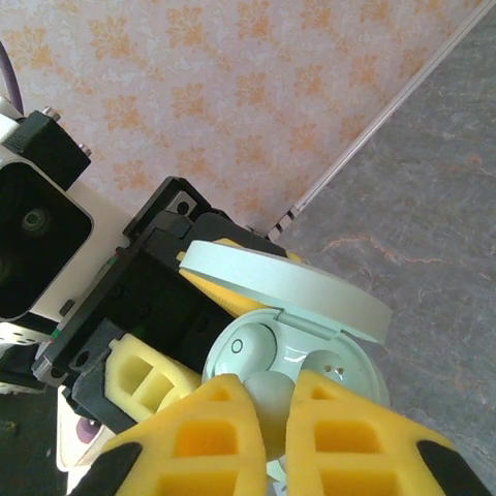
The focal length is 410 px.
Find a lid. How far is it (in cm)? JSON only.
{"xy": [306, 291], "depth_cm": 8.5}
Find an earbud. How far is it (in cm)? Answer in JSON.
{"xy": [248, 353], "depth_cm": 11.4}
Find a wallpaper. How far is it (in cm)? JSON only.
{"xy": [239, 97], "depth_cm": 60.4}
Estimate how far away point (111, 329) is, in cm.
14.1
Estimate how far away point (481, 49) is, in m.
0.541
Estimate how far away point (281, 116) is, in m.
0.644
